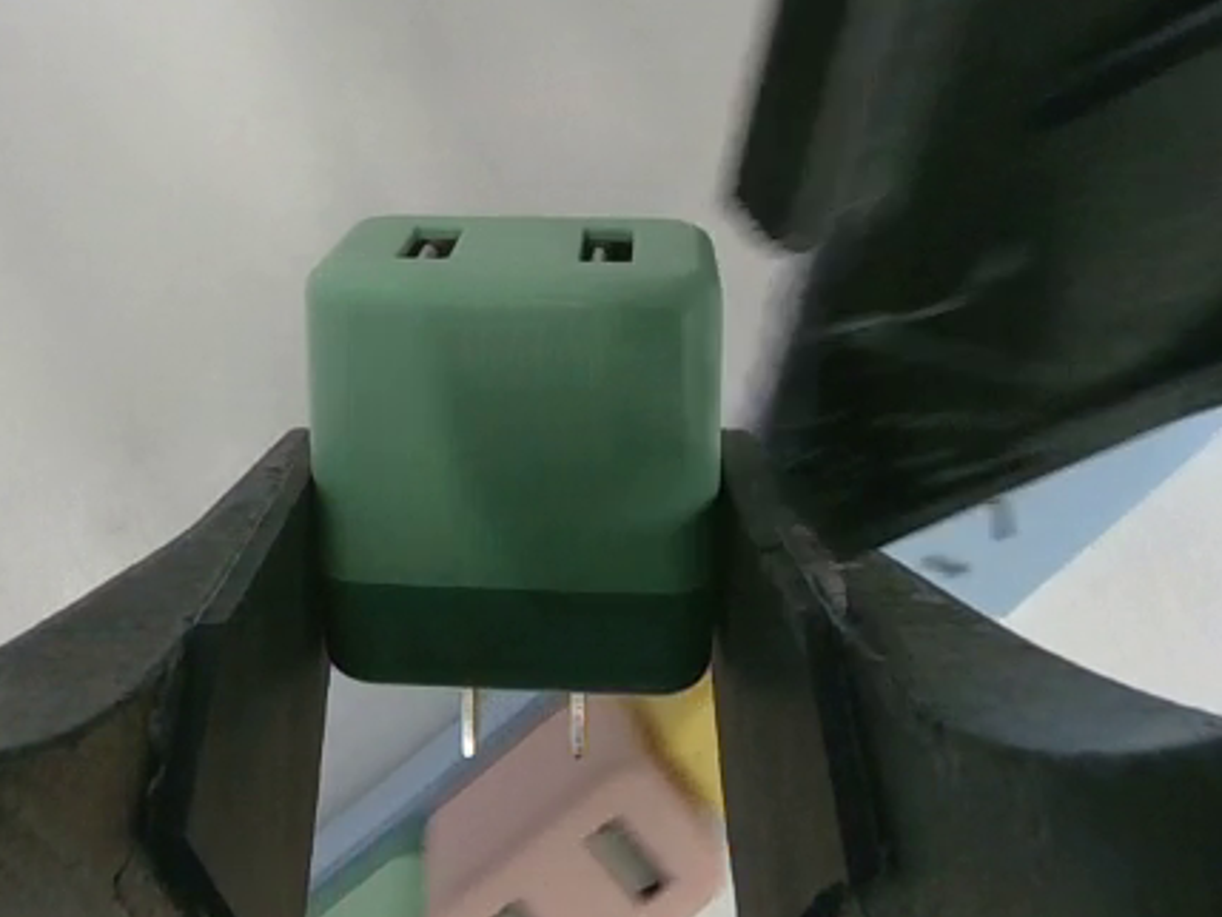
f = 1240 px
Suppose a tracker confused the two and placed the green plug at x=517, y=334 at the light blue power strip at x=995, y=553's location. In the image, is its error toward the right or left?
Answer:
right
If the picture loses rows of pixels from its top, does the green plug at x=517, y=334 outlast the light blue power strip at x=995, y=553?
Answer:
no
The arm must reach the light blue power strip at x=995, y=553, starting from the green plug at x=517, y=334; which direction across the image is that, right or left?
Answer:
right
